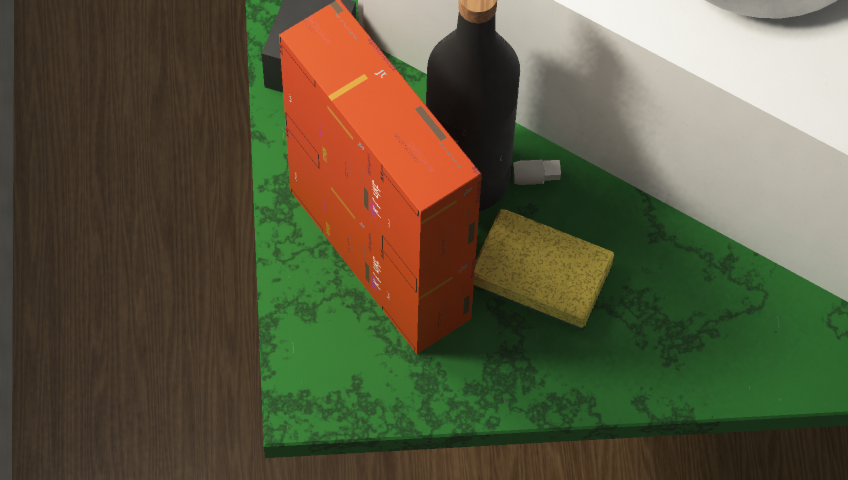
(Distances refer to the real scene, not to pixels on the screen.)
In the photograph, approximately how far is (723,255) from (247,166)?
0.995 metres

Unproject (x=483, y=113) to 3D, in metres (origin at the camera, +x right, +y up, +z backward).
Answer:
(0.048, 0.103, -2.094)

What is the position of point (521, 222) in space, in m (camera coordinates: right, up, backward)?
(0.084, 0.015, -2.220)

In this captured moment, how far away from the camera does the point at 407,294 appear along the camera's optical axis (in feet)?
6.935

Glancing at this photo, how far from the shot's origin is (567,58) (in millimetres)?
2149

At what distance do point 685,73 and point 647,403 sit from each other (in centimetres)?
29.6

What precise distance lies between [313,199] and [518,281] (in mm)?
189

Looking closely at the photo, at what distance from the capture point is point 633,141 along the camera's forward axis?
86.69 inches

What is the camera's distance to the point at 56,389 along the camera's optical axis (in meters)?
2.980

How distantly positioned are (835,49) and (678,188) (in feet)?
0.726

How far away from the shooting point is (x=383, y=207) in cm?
203.3

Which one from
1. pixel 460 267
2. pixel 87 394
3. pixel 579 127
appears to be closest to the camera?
pixel 460 267

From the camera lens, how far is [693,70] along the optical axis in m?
2.057

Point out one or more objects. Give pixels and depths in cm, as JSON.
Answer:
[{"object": "sponge", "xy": [542, 269], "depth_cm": 220.0}, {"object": "box", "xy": [380, 175], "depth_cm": 199.0}]

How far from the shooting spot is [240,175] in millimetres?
3104

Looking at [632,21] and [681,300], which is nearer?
[632,21]

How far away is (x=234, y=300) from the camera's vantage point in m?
3.032

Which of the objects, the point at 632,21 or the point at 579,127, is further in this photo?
the point at 579,127
